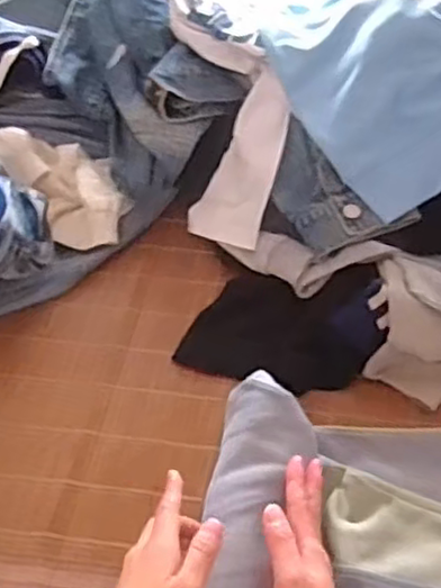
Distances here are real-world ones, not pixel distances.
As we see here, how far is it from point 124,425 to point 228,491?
0.444 feet

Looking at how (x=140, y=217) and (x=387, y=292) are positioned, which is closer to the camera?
(x=387, y=292)

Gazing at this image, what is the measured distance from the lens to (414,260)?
0.734m

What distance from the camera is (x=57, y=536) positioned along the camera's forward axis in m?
0.599

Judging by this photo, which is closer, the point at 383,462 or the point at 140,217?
the point at 383,462

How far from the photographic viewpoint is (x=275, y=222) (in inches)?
30.34

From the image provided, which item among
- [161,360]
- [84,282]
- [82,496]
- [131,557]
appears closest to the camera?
[131,557]

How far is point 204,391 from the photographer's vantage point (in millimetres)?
690

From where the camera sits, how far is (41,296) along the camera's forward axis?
780 millimetres

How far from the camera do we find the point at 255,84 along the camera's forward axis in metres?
0.832

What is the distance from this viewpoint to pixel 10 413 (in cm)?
67.8

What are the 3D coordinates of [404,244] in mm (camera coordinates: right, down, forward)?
(185, -49, 739)

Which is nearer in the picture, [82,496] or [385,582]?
[385,582]

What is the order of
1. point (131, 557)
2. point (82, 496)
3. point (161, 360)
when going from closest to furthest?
point (131, 557) < point (82, 496) < point (161, 360)

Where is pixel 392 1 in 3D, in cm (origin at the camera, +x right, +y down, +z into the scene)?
(17.8, -30.2, 76.9)

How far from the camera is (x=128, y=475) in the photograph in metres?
0.630

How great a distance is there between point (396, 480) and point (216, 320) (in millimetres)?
234

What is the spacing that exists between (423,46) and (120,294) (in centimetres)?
40.2

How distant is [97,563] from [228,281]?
320mm

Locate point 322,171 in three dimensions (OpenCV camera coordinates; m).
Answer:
(0.105, -0.125, 0.760)

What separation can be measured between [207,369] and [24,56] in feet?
1.408

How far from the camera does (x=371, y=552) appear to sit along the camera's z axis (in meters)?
0.569

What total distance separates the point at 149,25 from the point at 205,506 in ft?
1.876
